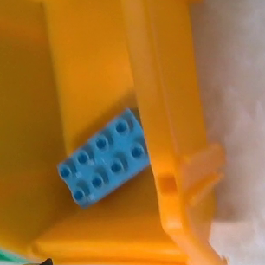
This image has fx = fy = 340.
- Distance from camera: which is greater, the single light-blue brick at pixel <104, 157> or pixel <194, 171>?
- Probably the single light-blue brick at pixel <104, 157>.
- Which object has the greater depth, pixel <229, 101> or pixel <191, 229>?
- I'd go with pixel <229, 101>.
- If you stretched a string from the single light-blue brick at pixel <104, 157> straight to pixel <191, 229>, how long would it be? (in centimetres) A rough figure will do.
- About 8 centimetres apart.
